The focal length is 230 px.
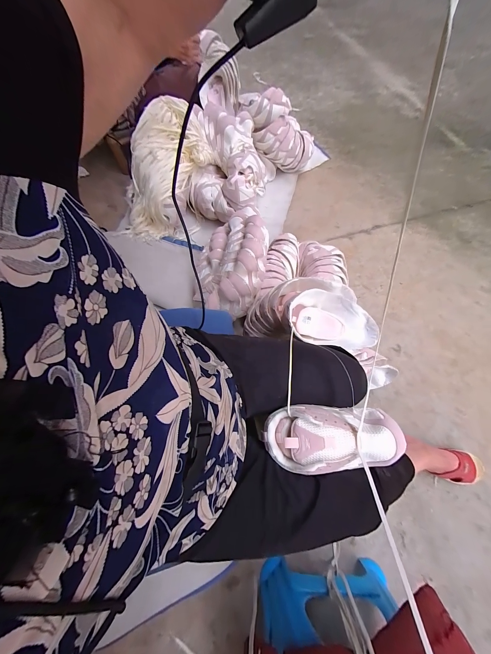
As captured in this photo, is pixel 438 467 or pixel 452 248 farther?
pixel 452 248

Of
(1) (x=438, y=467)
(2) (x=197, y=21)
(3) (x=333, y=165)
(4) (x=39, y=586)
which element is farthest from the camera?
(3) (x=333, y=165)

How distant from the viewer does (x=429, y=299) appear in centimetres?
90.6

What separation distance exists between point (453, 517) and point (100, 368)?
3.208 ft

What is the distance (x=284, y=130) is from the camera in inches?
39.49

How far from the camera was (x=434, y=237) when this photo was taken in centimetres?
100.3

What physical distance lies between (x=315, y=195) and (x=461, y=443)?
1122 millimetres

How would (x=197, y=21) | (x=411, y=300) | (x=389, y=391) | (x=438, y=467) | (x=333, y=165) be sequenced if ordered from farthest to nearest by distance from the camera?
(x=333, y=165), (x=411, y=300), (x=389, y=391), (x=438, y=467), (x=197, y=21)

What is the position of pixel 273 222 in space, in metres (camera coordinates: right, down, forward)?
(0.126, -0.479, 1.058)

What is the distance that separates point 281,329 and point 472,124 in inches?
72.14

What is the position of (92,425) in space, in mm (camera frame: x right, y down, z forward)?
(-105, 68, 159)

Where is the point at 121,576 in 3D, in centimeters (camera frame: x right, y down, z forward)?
(-10.0, 20.2, 18.7)

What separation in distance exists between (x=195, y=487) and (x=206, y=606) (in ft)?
1.987

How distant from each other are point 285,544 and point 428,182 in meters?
1.573

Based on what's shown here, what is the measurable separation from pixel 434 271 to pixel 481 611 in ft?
3.351

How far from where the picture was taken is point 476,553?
24.15 inches

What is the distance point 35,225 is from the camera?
0.503 ft

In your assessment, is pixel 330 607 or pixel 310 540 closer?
pixel 310 540

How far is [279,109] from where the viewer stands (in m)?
0.956

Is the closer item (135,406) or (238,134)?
(135,406)

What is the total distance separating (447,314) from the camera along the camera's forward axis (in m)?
0.891

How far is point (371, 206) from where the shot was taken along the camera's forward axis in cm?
109.6

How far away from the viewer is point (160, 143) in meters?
0.890
